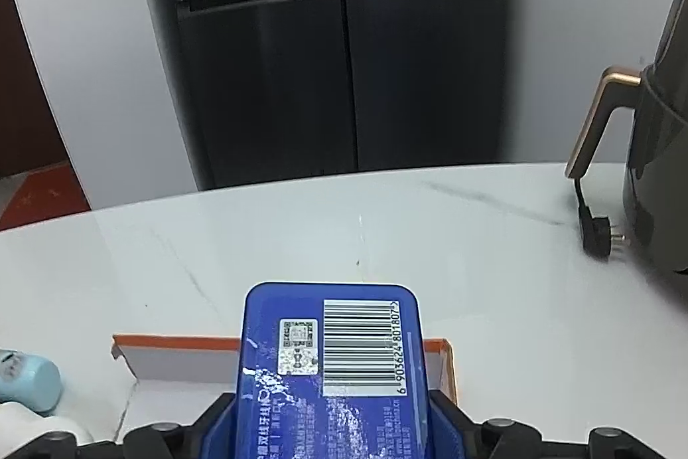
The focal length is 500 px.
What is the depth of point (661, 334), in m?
0.335
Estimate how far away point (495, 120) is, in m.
1.297
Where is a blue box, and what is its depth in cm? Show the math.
Pixel: (330, 444)
Opposite edges: (236, 411), (428, 414)
Span in pixels = √((428 - 236)² + (414 - 411)²) = 192 px
True span ≈ 4.9 cm
Distance = focal length · true span / span in pixels = 500 · 4.9 / 192 = 12.8 cm
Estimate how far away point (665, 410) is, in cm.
28.8
